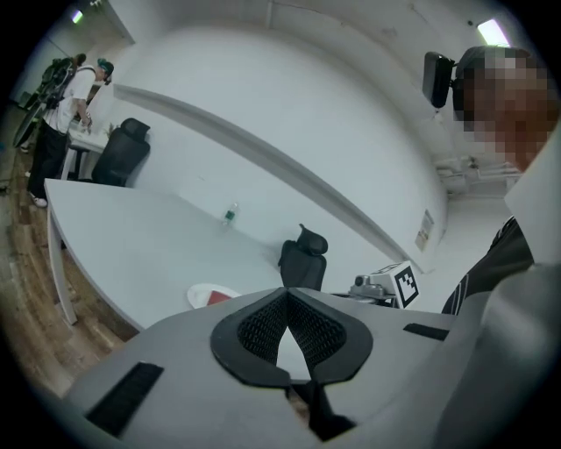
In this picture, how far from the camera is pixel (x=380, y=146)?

1082 millimeters

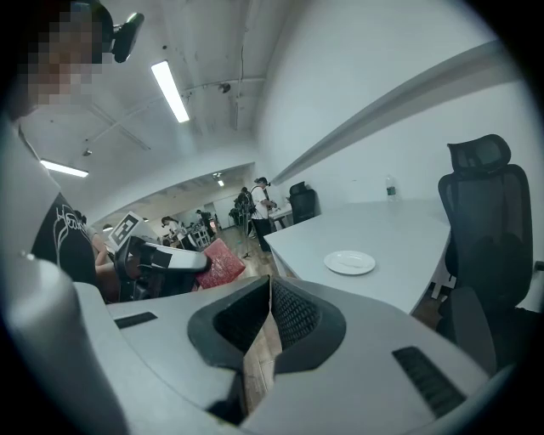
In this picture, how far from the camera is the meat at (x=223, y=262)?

149 millimeters

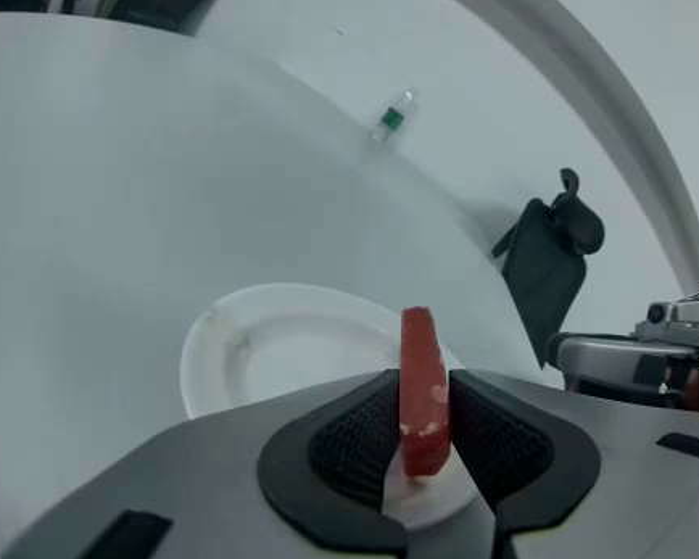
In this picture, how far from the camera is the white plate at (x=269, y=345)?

120 millimeters

